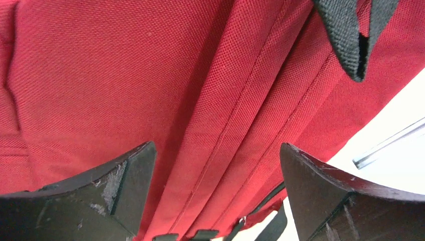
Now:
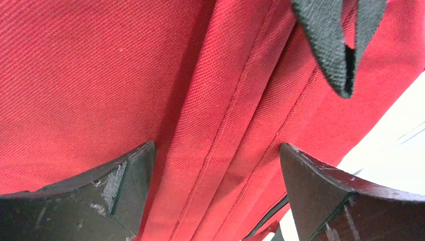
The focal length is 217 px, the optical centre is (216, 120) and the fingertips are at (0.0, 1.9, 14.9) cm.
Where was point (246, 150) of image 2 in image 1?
[258, 133]
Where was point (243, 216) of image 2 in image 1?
[253, 192]
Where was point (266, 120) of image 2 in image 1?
[279, 105]
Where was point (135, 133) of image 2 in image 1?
[155, 114]
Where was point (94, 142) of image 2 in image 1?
[119, 121]
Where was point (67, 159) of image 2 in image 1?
[93, 136]
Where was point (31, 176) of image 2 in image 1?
[62, 150]
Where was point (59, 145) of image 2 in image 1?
[89, 122]
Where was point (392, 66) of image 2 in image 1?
[402, 53]
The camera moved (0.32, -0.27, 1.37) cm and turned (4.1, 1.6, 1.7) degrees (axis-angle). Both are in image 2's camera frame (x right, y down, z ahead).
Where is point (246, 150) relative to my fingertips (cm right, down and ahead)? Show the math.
Match in image 1: (258, 133)
Lens distortion: small
With the camera's turn undone = (258, 133) rotated by (-4.1, -1.6, -1.7) degrees = (253, 147)
Disparity in x = 253 - 246 = 7 px, too small to triangulate
Estimated depth ≈ 14.6 cm
Right of the camera = (x - centre x) · depth / focal length = (246 - 216) · 14.6 / 217 = 2.0 cm
Down from the camera = (y - centre y) · depth / focal length = (150 - 120) · 14.6 / 217 = 2.0 cm
Offset = (right, down, depth) - fingertips = (2.0, 2.0, 14.6) - (0.0, 1.9, 14.9) = (2.0, 0.1, -0.3) cm
Between the fingers? maybe
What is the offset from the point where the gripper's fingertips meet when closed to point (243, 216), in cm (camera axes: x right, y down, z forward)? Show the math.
Match in image 1: (253, 192)
Lens distortion: small
With the camera's turn undone = (253, 192) rotated by (-4.1, -1.6, -1.7) degrees = (250, 208)
Disparity in y = 208 - 216 = -8 px, too small to triangulate
Estimated depth ≈ 19.6 cm
Right of the camera = (x - centre x) · depth / focal length = (243 - 216) · 19.6 / 217 = 2.4 cm
Down from the camera = (y - centre y) · depth / focal length = (216 - 120) · 19.6 / 217 = 8.7 cm
Offset = (right, down, depth) - fingertips = (2.4, 8.7, 19.6) - (0.0, 1.9, 14.9) = (2.4, 6.8, 4.7) cm
Between the fingers? no
